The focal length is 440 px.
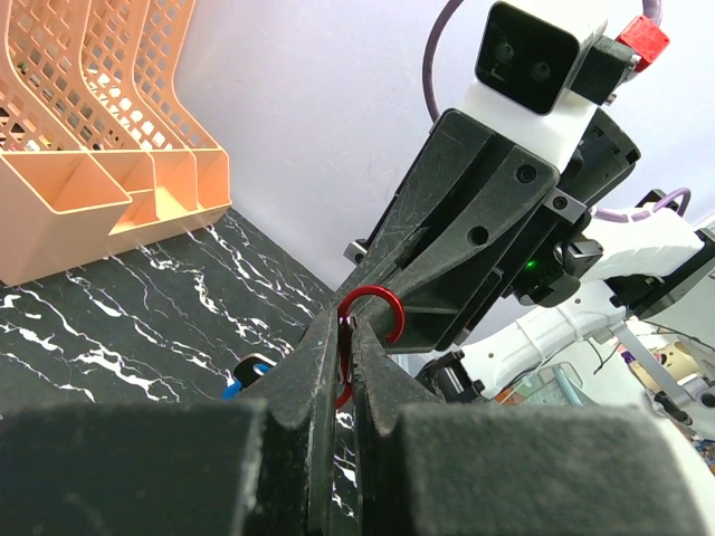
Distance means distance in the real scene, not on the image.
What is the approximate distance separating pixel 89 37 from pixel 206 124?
0.198 meters

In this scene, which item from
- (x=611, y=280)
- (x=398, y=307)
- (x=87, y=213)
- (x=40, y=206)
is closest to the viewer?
(x=398, y=307)

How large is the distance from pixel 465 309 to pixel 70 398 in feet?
0.992

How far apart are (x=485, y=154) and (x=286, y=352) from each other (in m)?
0.428

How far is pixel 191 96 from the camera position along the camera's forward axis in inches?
26.91

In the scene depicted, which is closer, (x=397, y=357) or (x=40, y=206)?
(x=40, y=206)

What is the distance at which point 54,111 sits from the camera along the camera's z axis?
1.582ft

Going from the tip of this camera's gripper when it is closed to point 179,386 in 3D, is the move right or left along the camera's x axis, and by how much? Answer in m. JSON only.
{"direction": "left", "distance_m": 0.157}

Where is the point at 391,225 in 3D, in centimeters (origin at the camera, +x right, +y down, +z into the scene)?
(1.7, -1.9, 18.1)

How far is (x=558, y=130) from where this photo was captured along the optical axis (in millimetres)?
195

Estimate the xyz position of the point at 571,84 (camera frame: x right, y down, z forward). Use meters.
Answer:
(0.096, -0.081, 0.187)

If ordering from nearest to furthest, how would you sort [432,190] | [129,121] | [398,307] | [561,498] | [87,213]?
1. [561,498]
2. [398,307]
3. [432,190]
4. [87,213]
5. [129,121]

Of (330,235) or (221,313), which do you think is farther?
(330,235)

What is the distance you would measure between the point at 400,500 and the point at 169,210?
57.7 cm

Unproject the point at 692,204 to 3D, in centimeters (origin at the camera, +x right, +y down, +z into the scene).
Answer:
(53.4, -10.3, 67.4)

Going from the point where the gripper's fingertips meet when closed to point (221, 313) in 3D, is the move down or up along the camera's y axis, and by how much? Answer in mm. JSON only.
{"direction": "down", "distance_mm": 32}

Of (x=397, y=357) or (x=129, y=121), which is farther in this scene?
(x=397, y=357)

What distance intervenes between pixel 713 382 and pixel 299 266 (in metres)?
0.763

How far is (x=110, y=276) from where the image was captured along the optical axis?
436 mm

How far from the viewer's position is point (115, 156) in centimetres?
43.1

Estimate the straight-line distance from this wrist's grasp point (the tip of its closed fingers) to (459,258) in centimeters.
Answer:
5.7

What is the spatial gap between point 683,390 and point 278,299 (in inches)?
29.87

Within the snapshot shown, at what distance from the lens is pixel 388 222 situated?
181 mm

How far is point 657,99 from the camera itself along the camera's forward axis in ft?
2.047

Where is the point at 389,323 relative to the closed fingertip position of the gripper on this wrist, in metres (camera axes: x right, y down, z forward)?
(0.018, 0.002, 0.024)

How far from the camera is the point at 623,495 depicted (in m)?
0.030

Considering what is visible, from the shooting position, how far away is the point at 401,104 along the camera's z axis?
673mm
